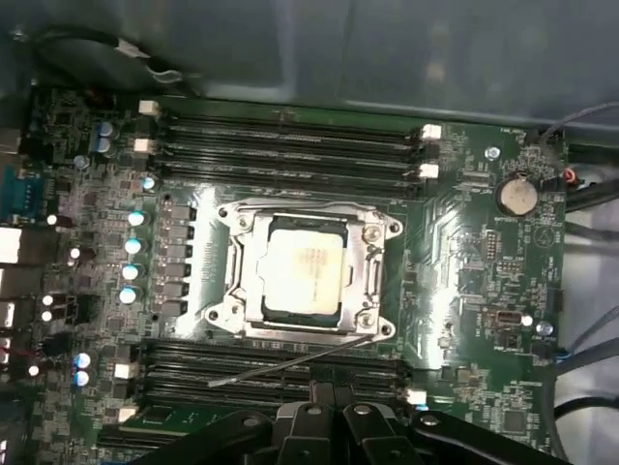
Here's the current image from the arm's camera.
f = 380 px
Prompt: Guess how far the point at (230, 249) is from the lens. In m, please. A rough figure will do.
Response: 0.21 m

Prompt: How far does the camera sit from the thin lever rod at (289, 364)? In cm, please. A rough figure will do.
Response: 21 cm

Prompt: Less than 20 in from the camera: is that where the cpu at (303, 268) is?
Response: yes

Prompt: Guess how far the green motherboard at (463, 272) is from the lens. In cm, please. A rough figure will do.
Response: 21 cm

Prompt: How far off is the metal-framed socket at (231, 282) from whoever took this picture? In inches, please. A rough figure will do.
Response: 8 in

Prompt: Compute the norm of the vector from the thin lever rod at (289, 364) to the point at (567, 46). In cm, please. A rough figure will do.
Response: 19 cm

